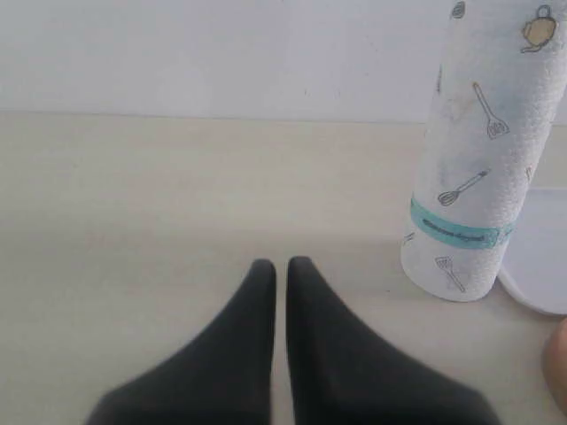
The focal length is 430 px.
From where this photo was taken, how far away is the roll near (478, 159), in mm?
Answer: 303 mm
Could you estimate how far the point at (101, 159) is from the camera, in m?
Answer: 0.561 m
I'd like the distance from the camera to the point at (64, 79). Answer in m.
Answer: 0.654 m
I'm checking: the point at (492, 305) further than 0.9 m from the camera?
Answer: Nope
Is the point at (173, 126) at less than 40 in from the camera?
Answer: Yep
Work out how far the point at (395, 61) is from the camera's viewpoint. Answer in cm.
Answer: 65.0 cm
